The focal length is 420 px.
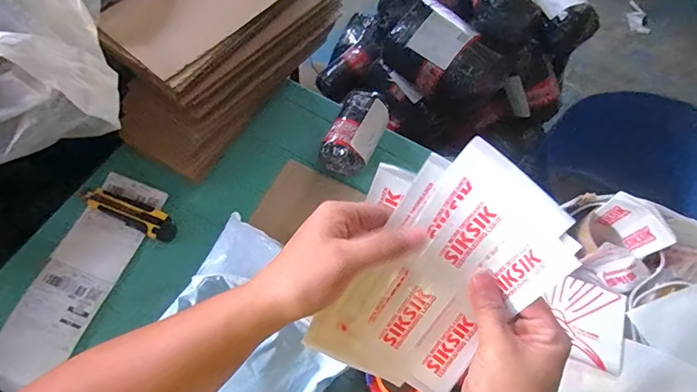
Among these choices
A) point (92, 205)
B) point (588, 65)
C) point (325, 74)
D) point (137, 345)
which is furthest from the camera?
point (588, 65)

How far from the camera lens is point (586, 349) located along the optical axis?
469 mm

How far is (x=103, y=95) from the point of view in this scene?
0.474 m

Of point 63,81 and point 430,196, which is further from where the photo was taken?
point 63,81

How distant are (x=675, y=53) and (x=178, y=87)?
225.8 centimetres

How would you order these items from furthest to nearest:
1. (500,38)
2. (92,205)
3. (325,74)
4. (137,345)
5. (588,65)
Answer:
(588,65), (325,74), (500,38), (92,205), (137,345)

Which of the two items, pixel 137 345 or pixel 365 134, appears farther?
pixel 365 134

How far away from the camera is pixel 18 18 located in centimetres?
40.6

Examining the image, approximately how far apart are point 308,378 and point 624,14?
229.3cm

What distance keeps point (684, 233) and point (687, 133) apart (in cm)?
84.8

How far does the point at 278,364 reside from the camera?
0.527 metres

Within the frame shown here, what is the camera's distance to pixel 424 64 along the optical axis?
839mm

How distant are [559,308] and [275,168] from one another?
46.4cm

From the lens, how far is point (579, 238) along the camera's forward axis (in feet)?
1.837

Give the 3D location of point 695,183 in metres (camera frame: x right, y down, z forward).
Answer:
(0.976, -0.036, 1.191)

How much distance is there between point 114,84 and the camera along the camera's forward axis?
488 millimetres

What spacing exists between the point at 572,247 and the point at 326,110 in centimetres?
43.3

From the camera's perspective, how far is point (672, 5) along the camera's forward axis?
6.273 feet

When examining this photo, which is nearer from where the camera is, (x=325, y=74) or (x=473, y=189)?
(x=473, y=189)

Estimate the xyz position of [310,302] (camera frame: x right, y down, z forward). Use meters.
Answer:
(-0.024, 0.068, 0.270)

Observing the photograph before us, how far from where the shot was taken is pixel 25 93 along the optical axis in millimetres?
492

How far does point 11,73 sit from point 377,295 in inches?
19.23

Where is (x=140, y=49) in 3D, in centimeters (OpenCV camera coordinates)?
(-27.9, -19.7, 56.8)
